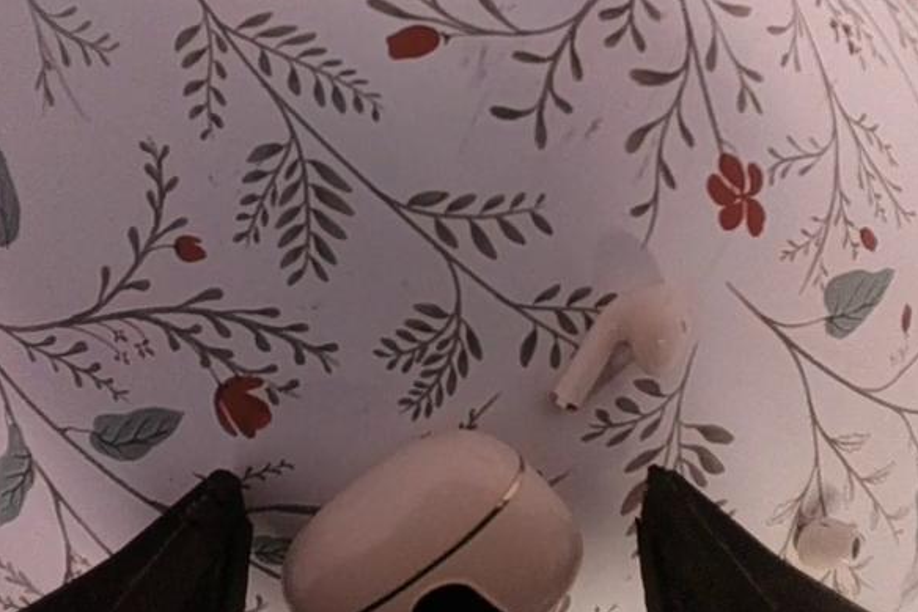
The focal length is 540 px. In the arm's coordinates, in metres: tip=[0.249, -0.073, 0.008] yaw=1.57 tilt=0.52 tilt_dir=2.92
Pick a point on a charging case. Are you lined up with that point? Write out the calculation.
Charging case: at (451, 529)
Going straight down, the gripper lands at: (443, 503)
Error right in the picture ≈ 0.000 m
Error up in the picture ≈ 0.003 m
Picture right, in the arm's axes = (cos(yaw), sin(yaw)) = (cos(1.57), sin(1.57)) = (0.001, 1.000)
Picture up, in the arm's axes = (-sin(yaw), cos(yaw)) = (-1.000, 0.001)
Move = error right × picture right + error up × picture up = 0.000 × (0.001, 1.000) + 0.003 × (-1.000, 0.001) = (-0.003, 0.000) m
Target = tip + move = (0.249, -0.073) + (-0.003, 0.000) = (0.246, -0.073) m
Distance to move = √((-0.003)² + 0.000²) = 0.003 m
Lined up (within 0.02 m)? 0.003 < 0.02, so yes
